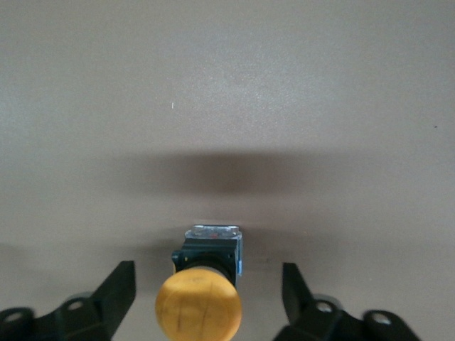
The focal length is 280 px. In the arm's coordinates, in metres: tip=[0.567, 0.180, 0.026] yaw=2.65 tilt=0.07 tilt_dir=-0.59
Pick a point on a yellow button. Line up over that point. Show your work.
Yellow button: at (197, 306)
Going straight down, the gripper lands at: (211, 271)
Offset right in the picture ≈ -0.001 m
Offset up in the picture ≈ 0.006 m (as if seen from straight overhead; perspective puts the point's pixel below the landing spot)
Picture right, in the arm's axes = (cos(yaw), sin(yaw)) = (cos(2.65), sin(2.65)) = (-0.882, 0.472)
Picture up, in the arm's axes = (-sin(yaw), cos(yaw)) = (-0.472, -0.882)
Move = offset right · picture right + offset up · picture up = -0.001 · (-0.882, 0.472) + 0.006 · (-0.472, -0.882) = (-0.002, -0.006) m
Target = tip + move = (0.567, 0.180) + (-0.002, -0.006) = (0.565, 0.174) m
Distance to move = √((-0.002)² + (-0.006)²) = 0.006 m
Lined up before moving (within 0.02 m)? 0.006 < 0.02, so yes
